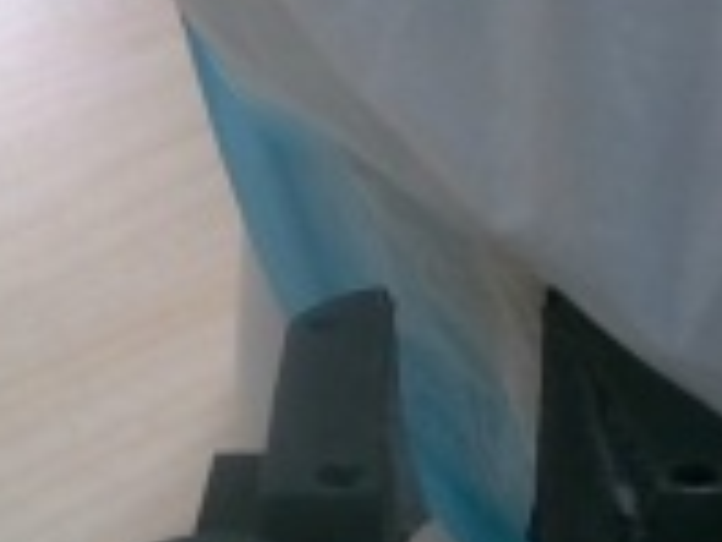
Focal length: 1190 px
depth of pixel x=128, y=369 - 0.23 metres
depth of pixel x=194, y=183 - 0.27 metres
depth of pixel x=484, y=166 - 0.09 metres
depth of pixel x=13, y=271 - 0.25 metres
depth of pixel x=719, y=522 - 0.08 metres
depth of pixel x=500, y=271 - 0.10 metres
